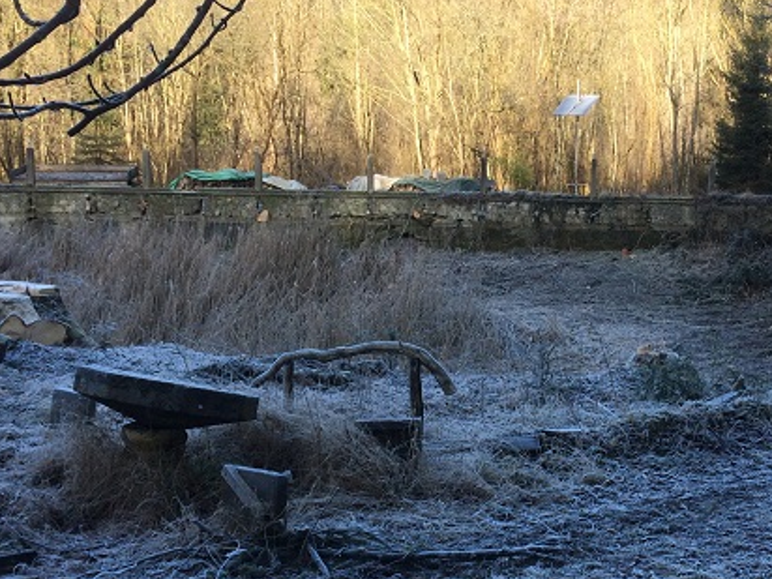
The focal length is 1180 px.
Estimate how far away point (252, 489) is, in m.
4.004
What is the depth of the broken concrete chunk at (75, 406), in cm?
521.9
